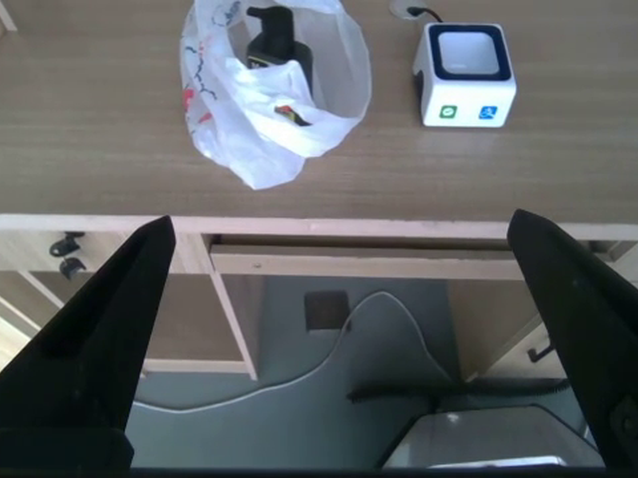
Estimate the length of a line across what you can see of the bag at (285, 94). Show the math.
Physical span ≈ 20.7 cm
Edges: (184, 94), (370, 94)
Span in pixels = 370 - 184 = 186 px
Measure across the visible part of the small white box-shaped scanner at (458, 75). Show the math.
Physical span ≈ 10.3 cm
Edges: (415, 75), (513, 75)
Span in pixels = 513 - 415 = 98 px
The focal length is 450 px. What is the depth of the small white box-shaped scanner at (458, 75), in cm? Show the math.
Distance from the camera = focal length · physical span / span in pixels = 450 · 10.3 / 98 = 47.3 cm
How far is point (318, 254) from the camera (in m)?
0.521
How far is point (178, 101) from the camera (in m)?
0.533
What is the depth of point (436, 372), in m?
1.031
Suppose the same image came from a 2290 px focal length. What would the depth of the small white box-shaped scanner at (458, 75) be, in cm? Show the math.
Distance from the camera = focal length · physical span / span in pixels = 2290 · 10.3 / 98 = 240.7 cm
